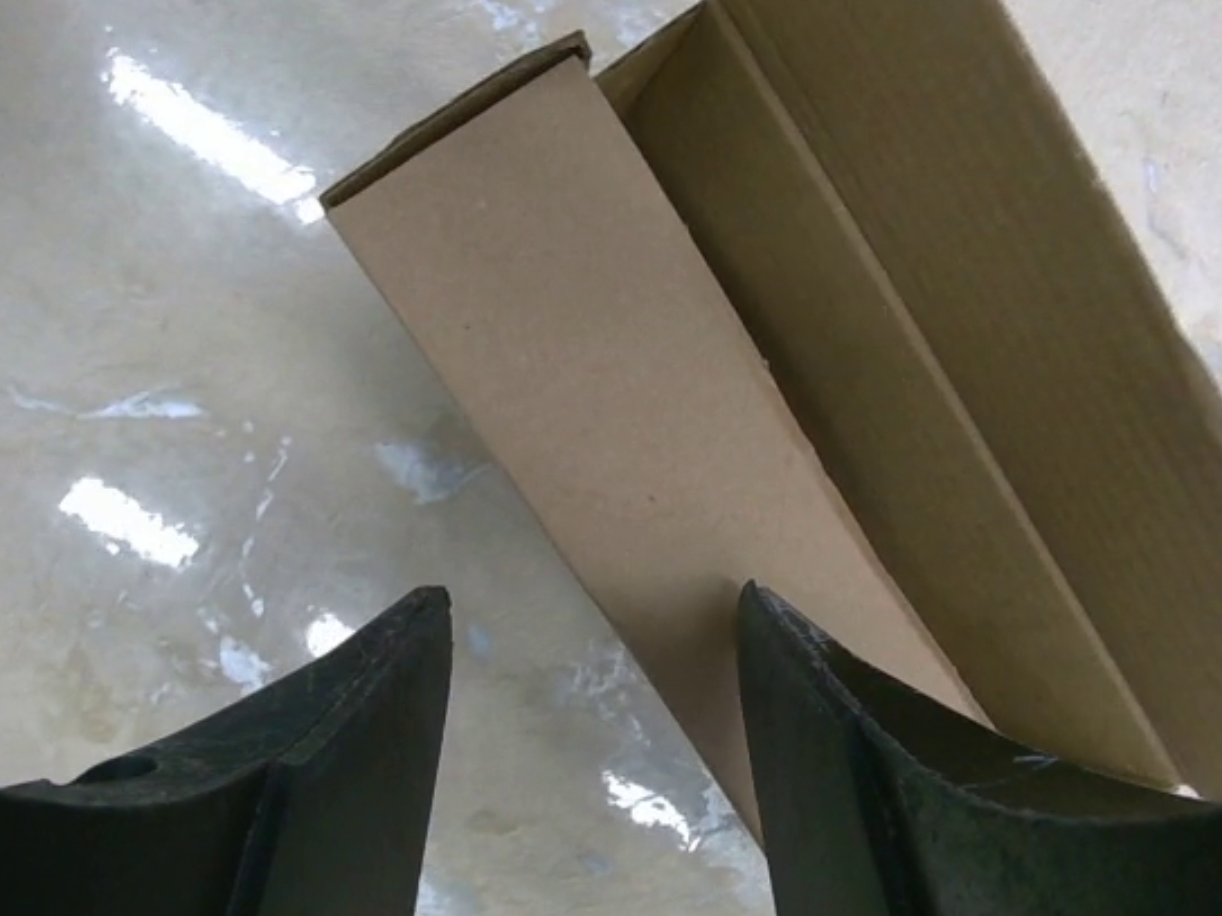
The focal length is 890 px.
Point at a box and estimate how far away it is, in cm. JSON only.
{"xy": [829, 183], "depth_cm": 14.6}
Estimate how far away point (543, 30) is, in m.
0.232
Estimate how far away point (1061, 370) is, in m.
0.131
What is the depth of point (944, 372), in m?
0.153
